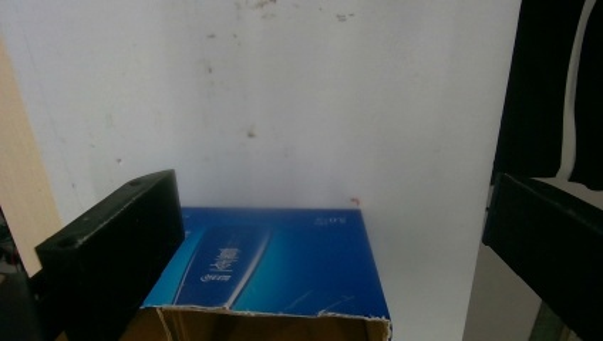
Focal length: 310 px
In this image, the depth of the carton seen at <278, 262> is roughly 10.0 in.
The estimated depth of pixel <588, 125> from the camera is 12.7 in.
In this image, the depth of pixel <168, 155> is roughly 13.4 in.
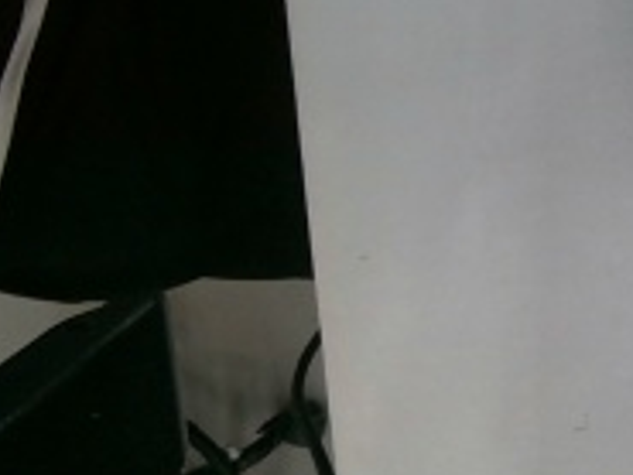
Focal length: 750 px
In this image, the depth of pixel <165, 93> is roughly 15.6 in.
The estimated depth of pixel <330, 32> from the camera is 10.9 in.
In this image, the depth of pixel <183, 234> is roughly 16.0 in.
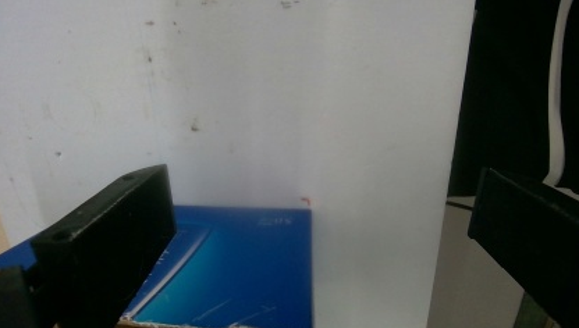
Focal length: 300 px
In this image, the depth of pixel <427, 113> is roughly 11.3 in.
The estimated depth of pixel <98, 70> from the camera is 11.5 in.
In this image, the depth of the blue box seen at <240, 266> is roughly 8.9 in.
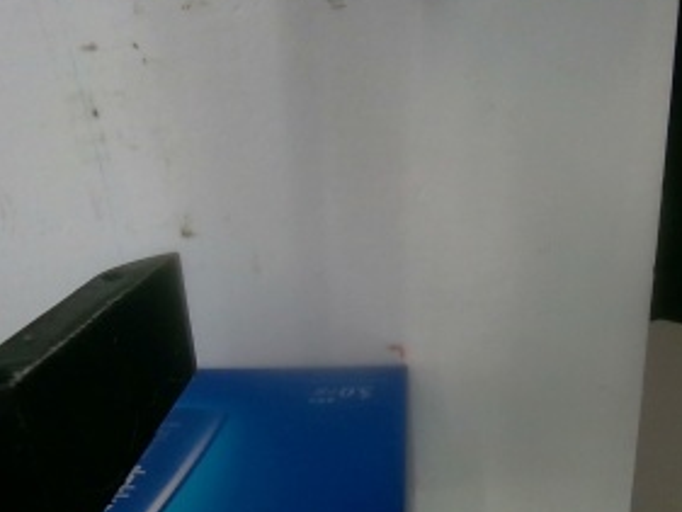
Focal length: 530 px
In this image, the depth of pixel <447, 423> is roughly 12.6 in.
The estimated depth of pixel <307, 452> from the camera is 9.6 in.
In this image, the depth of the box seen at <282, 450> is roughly 9.7 in.
